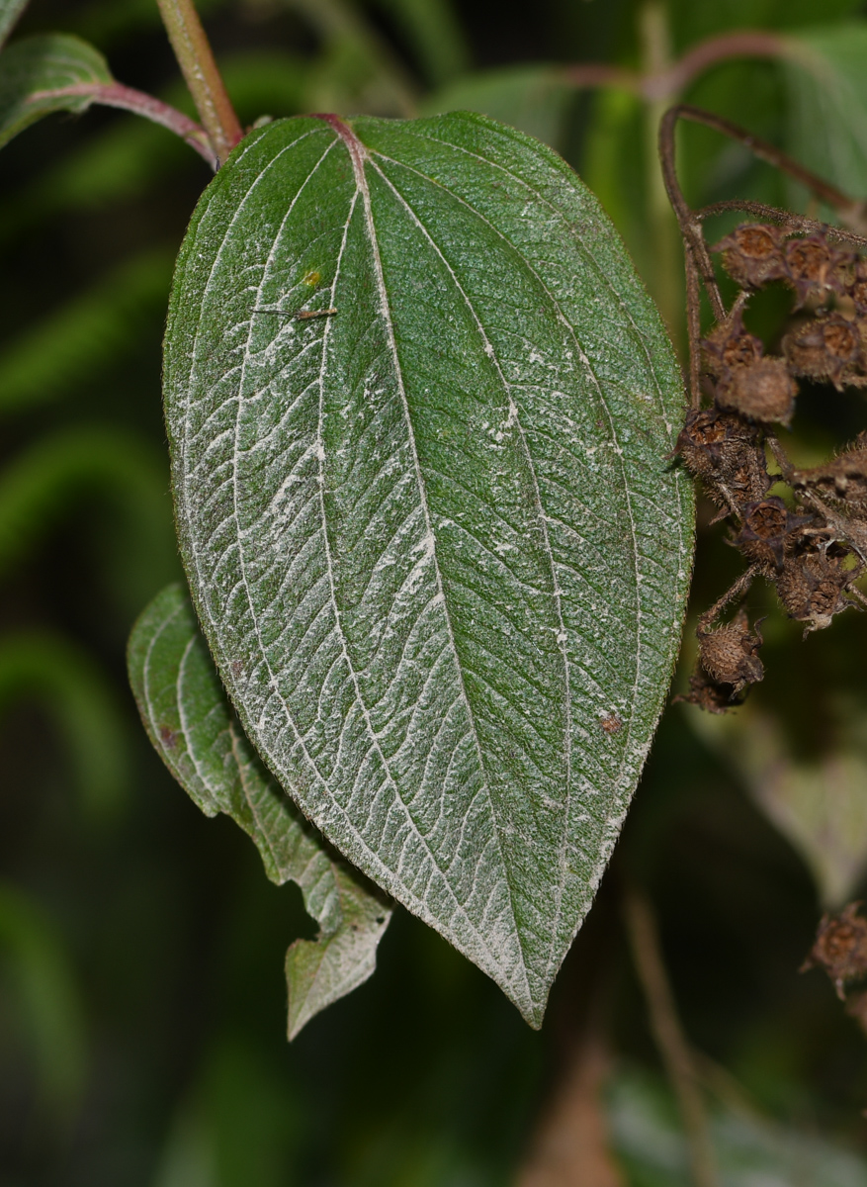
The distance between the lens and the smaller green leaf at (253, 802) is 17.1 cm.
The camera sees the hairy stem at (686, 212) at a depth of 16.3 cm.
The camera is separated from the dried seed capsule at (725, 456) by 15.3 cm.
The distance from the camera to the leaf midrib at (420, 481) is 15.2 cm.
Taking depth into account, the smaller green leaf at (253, 802) and the leaf midrib at (420, 481) are 4.0 cm apart.
The spot at pixel (195, 541) lies at roughly 15.3 cm from the camera.
The spot at pixel (433, 833) appears at a camera distance of 15.1 cm.
Seen from the camera, the spot at pixel (218, 590) lies at a depth of 15.3 cm.
